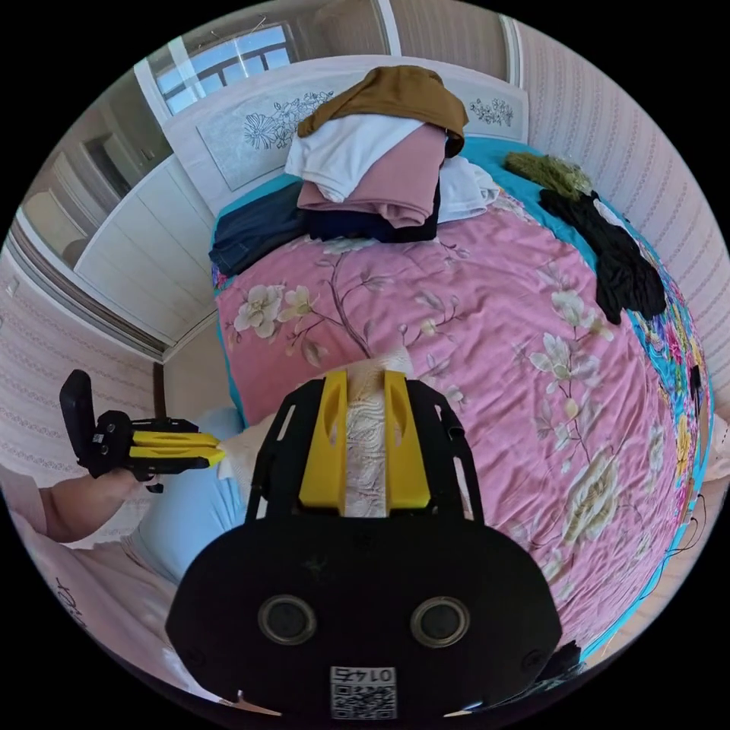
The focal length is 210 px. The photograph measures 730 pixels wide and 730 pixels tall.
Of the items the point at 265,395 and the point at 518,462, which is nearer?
the point at 518,462

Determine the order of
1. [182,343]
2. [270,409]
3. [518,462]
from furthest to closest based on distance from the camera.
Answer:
[182,343] → [270,409] → [518,462]

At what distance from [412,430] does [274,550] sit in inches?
2.47

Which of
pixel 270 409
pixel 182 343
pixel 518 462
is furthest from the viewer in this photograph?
pixel 182 343

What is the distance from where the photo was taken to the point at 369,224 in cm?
29.0

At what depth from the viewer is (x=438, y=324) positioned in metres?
0.27

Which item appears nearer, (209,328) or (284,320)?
(284,320)

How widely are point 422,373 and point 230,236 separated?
0.46 meters

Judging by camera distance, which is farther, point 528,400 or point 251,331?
point 251,331

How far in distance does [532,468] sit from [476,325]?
208 mm

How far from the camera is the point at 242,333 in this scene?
32.2 cm

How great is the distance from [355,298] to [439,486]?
0.28m

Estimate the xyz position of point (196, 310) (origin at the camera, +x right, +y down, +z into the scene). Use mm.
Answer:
(-938, -345, 927)

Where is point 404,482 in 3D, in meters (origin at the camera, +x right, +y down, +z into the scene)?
(0.012, 0.035, 0.064)

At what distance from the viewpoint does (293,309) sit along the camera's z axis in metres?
0.31

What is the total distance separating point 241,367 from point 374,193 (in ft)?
1.05

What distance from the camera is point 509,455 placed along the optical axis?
0.719ft

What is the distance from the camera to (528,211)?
34.6 centimetres

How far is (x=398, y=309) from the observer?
28.5cm

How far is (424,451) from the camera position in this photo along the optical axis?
0.07 m

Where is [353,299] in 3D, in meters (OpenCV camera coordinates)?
(-0.019, -0.108, 0.300)

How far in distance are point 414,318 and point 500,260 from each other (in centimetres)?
20.8

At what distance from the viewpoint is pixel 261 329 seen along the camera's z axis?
12.32 inches
